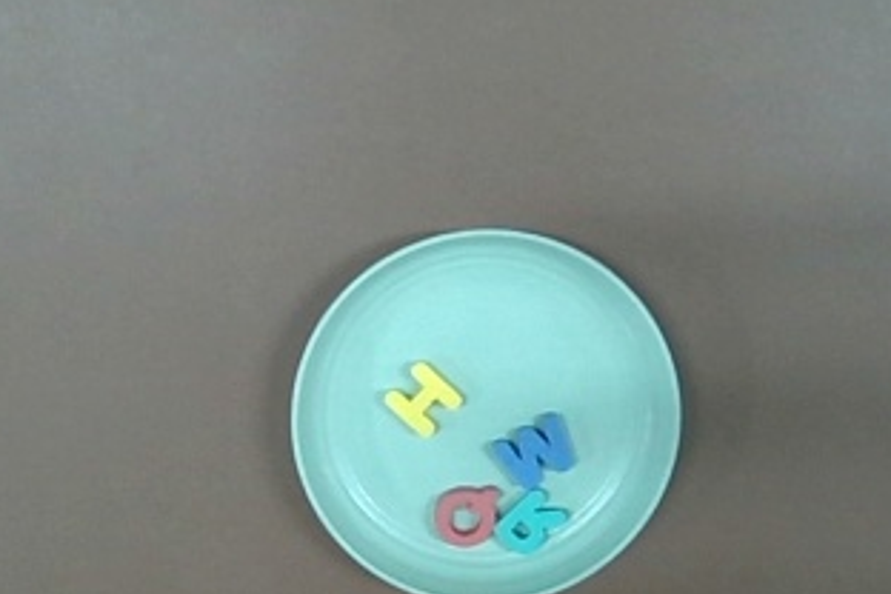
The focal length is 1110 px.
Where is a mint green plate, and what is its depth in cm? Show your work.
Pixel: (538, 335)
Endpoints: (292, 418), (678, 418)
Size in pixels = 678 - 292 = 386 px
True size ≈ 20.0 cm
Depth = focal length * true size / size in pixels = 1110 * 20.0 / 386 = 57.5 cm
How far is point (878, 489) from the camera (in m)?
0.614
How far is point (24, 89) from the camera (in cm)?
55.6
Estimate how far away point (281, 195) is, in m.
0.571
